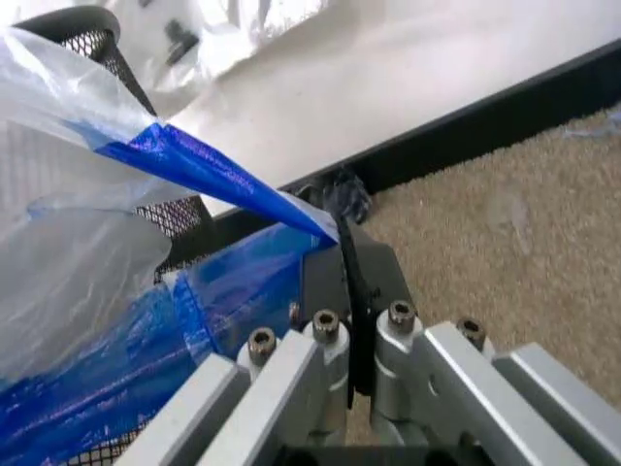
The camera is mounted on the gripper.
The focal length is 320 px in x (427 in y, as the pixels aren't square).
Estimate how far from the lens the spot at pixel <601, 178> is. Report lengths in inches. Reply in plain English.
I'd estimate 10.9 inches.
Figure out whether the spot at pixel <543, 98> or the spot at pixel <326, 178> is nearer the camera. Reply in plain English.
Looks like the spot at pixel <543, 98>.
Tell me the distance between the camera and the spot at pixel <334, 136>. Report lengths in inches. Reply in plain English.
About 16.1 inches.
What distance separates the spot at pixel <249, 109> from the camera? Report lengths in inches. Reply in plain English.
Roughly 16.5 inches.
Is distance camera to the spot at pixel <279, 115> smaller than 30 inches? Write 1 for yes and 0 for no.
1
What's the z-distance of the spot at pixel <159, 75> from the camera? Report lengths in inches. Reply in plain English.
About 15.0 inches.
Based on this photo, what's the distance between the spot at pixel <159, 75> and the spot at pixel <334, 136>? Report lengths in inches. Reply in plain English.
It comes to 8.7 inches.
